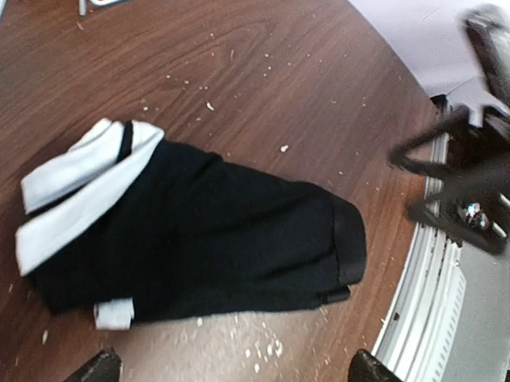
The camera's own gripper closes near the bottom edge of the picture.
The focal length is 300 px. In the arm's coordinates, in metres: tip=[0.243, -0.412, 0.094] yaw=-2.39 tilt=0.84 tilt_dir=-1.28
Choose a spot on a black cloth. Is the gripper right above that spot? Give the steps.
Black cloth: at (208, 236)
Where the gripper would land: (172, 339)
Error right in the image ≈ 0.012 m
Error up in the image ≈ 0.060 m
Image right, in the arm's axes = (cos(yaw), sin(yaw)) = (cos(-2.39), sin(-2.39)) = (-0.731, -0.683)
Image up, in the arm's axes = (-sin(yaw), cos(yaw)) = (0.683, -0.731)
Move = error right × image right + error up × image up = 0.012 × (-0.731, -0.683) + 0.060 × (0.683, -0.731) = (0.032, -0.052) m
Goal = tip + move = (0.243, -0.412) + (0.032, -0.052) = (0.275, -0.464) m
Length of the move = √(0.032² + (-0.052)²) = 0.061 m
Lined up (within 0.02 m)? 0.061 ≥ 0.02, so no
